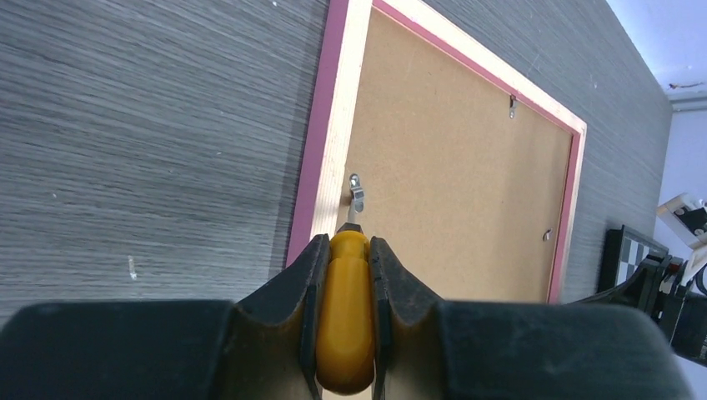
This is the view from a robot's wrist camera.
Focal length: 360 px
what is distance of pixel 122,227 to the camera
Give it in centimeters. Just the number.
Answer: 15.1
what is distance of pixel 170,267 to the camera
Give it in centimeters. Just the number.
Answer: 16.4
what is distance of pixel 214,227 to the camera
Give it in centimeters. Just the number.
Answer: 17.4
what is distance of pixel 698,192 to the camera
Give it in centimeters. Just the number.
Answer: 67.7
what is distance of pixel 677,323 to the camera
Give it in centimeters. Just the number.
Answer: 29.1
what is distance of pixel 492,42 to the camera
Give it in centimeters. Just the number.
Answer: 30.2
